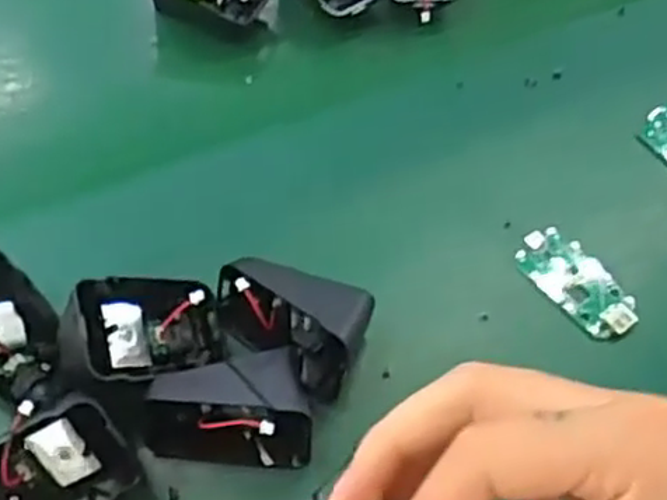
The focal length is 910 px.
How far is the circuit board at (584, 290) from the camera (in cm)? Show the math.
Edge pixels: (524, 236), (630, 330)
True size ≈ 6.8 cm
Apparent size = √((630 - 524)² + (330 - 236)²) = 142 px
Depth = focal length · true size / apparent size = 910 · 6.8 / 142 = 43.6 cm
